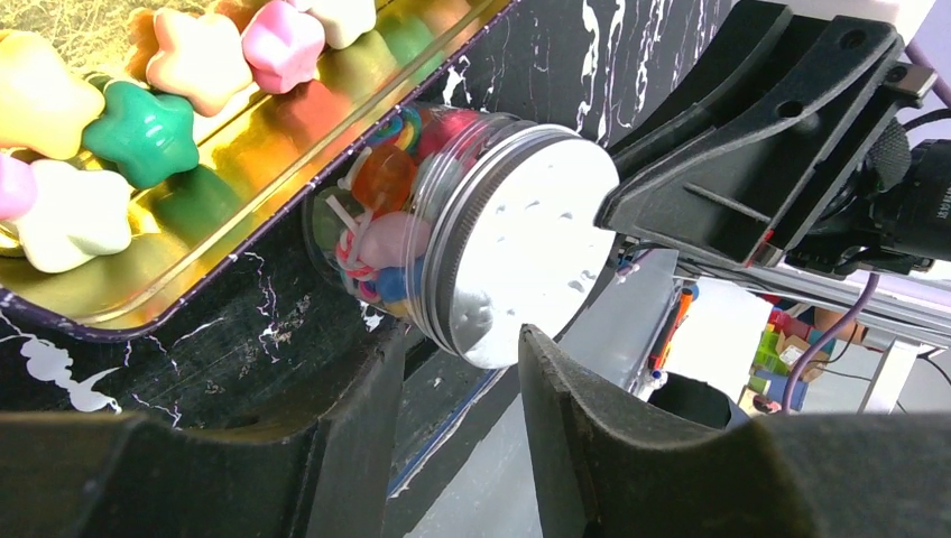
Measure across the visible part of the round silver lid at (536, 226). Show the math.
Physical span ≈ 7.6 cm
Endpoints: (467, 359), (583, 139)
Span in the image = √((583 − 467)² + (359 − 139)²) = 249 px
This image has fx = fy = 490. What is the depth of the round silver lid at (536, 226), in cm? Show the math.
Distance = focal length × physical span ÷ span in the image = 490 × 7.6 ÷ 249 = 15.0 cm
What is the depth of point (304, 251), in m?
0.177
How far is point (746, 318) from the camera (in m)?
3.048
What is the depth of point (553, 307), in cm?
17.6
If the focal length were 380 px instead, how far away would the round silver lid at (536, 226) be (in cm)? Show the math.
Distance = focal length × physical span ÷ span in the image = 380 × 7.6 ÷ 249 = 11.6 cm
